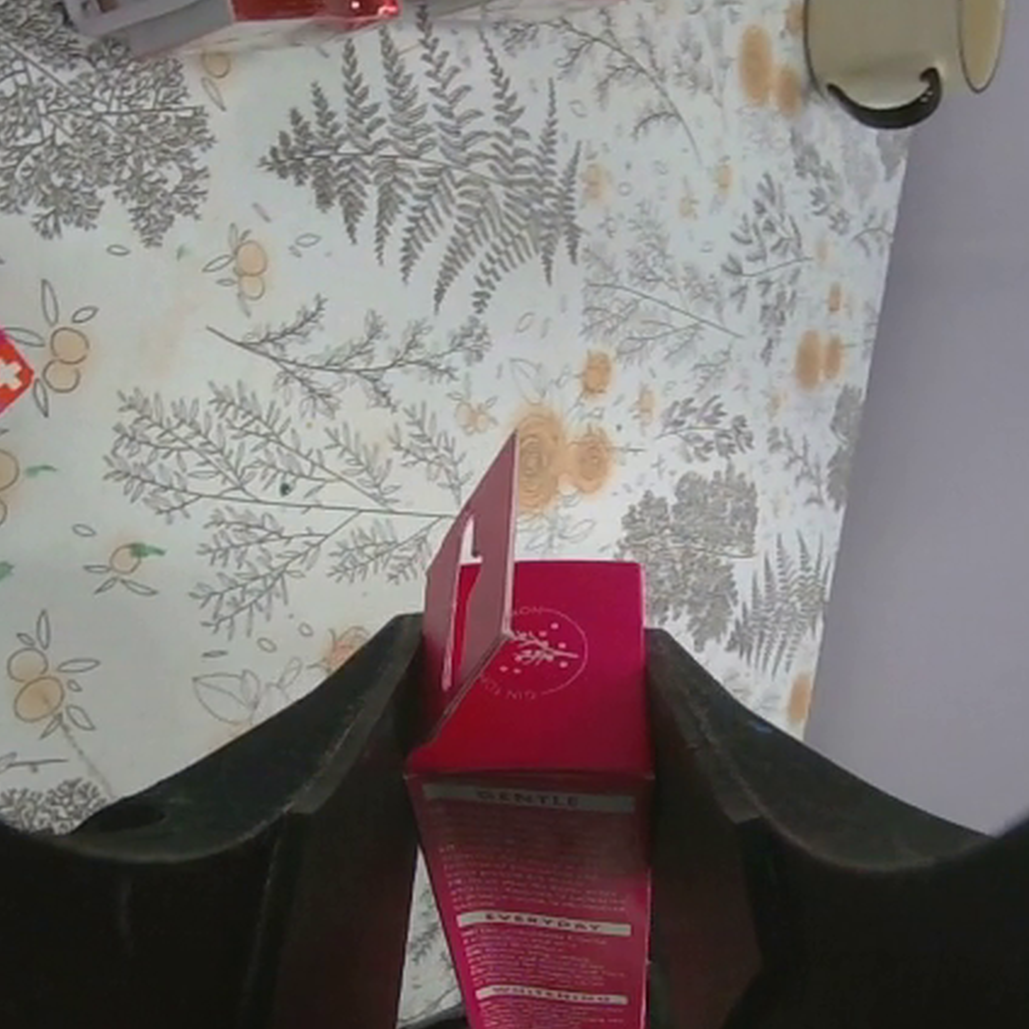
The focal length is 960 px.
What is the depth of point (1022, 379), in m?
0.669
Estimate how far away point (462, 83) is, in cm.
33.4
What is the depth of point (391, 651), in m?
0.129
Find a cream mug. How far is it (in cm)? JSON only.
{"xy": [906, 15], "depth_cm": 49.7}
